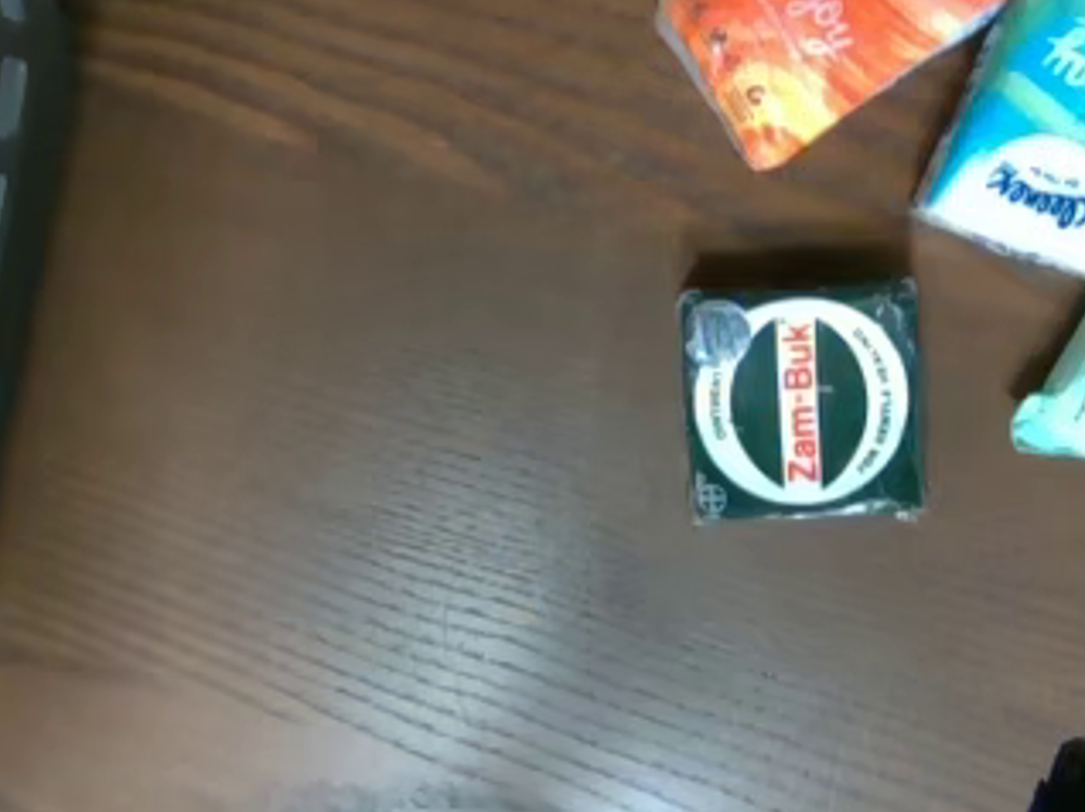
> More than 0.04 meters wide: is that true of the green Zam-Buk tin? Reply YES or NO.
YES
